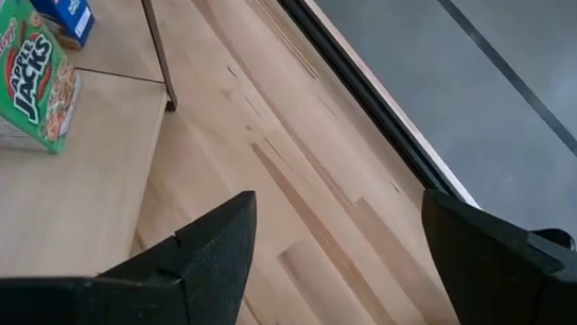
For a student exercise: find the displacement, in the gripper frame, from the fingertips to the box at column 22, row 81. Give it in mm. Answer in JSON. Positive means left and up and forward. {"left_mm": 202, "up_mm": 15, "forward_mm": 131}
